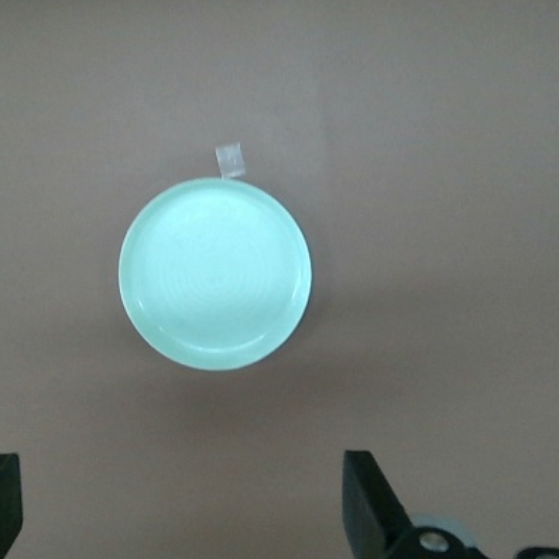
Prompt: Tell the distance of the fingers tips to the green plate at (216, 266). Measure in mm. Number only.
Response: 372

